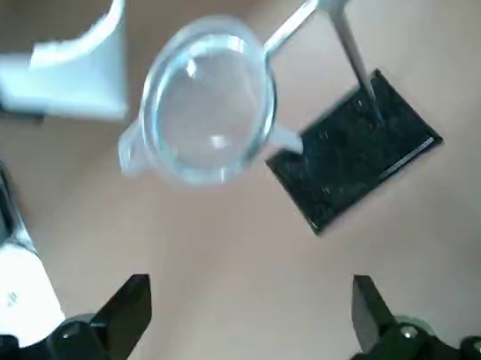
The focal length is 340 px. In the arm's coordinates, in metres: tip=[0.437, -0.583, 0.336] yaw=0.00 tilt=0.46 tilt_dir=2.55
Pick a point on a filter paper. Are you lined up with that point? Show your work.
Filter paper: pixel (77, 76)
Going straight down, the gripper lands at: (365, 236)
Error right in the image ≈ -0.116 m
Error up in the image ≈ 0.113 m
Image right, in the arm's axes = (cos(yaw), sin(yaw)) = (cos(0.00), sin(0.00)) = (1.000, 0.000)
Image up, in the arm's axes = (-sin(yaw), cos(yaw)) = (0.000, 1.000)
Move = error right · image right + error up · image up = -0.116 · (1.000, 0.000) + 0.113 · (0.000, 1.000) = (-0.116, 0.113) m
Target = tip + move = (0.437, -0.583) + (-0.116, 0.113) = (0.321, -0.470) m
Length of the move = √((-0.116)² + 0.113²) = 0.162 m
Lined up (within 0.02 m)? 0.162 ≥ 0.02, so no
